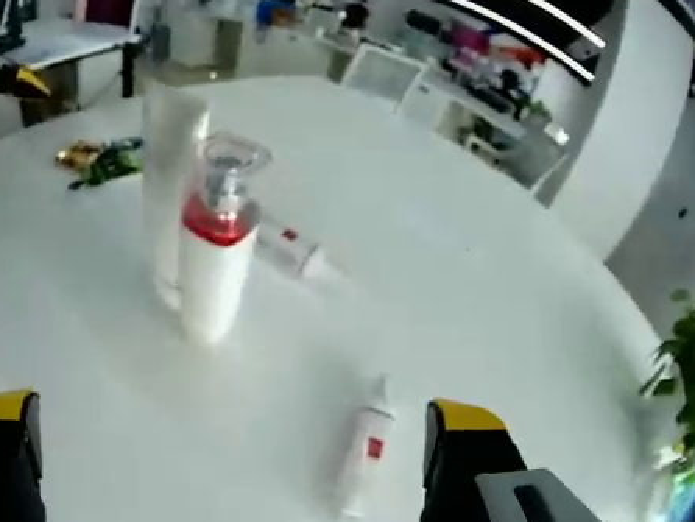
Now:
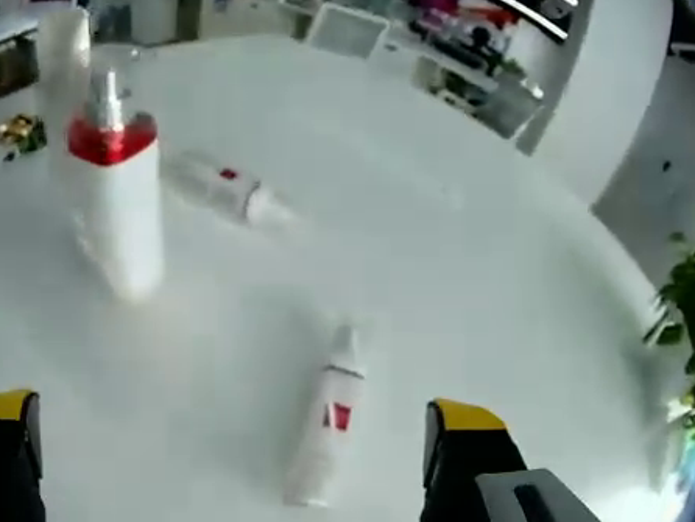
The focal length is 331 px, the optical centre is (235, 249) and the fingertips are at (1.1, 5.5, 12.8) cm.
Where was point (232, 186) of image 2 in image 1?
[292, 246]
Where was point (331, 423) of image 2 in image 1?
[366, 452]
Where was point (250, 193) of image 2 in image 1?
[307, 256]
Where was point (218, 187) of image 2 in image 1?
[280, 247]
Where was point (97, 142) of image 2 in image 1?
[212, 225]
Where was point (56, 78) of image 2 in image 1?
[167, 155]
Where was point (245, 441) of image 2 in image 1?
[297, 468]
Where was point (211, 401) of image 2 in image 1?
[271, 434]
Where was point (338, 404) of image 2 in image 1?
[373, 438]
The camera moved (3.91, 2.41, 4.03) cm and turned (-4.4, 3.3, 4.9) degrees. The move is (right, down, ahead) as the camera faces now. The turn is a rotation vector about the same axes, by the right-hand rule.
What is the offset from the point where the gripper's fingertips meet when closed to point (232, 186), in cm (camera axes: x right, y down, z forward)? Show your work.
In image 1: (292, 246)
Lens distortion: small
Corrected for the turn = (292, 246) rotated by (4.4, -3.3, -4.9) degrees = (271, 217)
Disparity in x = 271 - 232 = 39 px
Pixels from centre = 271 - 235 = 36 px
Depth = (focal length * move right - pixels from centre * move ahead) / disparity = (331 * 3.91 - 36 * 4.03) / 39 = (1294.21 - 145.08) / 39 = 1149.13 / 39 = 29.5 cm
Right of the camera = (x - centre x) * depth / focal length = (232 - 235) * 29.5 / 331 = -0.3 cm
Down from the camera = (y - centre y) * depth / focal length = (186 - 249) * 29.5 / 331 = -5.6 cm
Offset = (right, down, depth) - fingertips = (-0.3, -5.6, 29.5) - (1.1, 5.5, 12.8) = (-1.4, -11.1, 16.7) cm
Would the fingertips close on that exact spot? no
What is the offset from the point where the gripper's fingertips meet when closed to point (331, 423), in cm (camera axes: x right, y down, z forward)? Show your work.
In image 1: (366, 452)
Lens distortion: too large to triangulate
Depth by eye ≈ 15.6 cm
Right of the camera ≈ 5.2 cm
Down from the camera ≈ 9.4 cm
Offset = (right, down, depth) - fingertips = (5.2, 9.4, 15.6) - (1.1, 5.5, 12.8) = (4.1, 3.9, 2.8) cm
Would the fingertips close on that exact spot? no
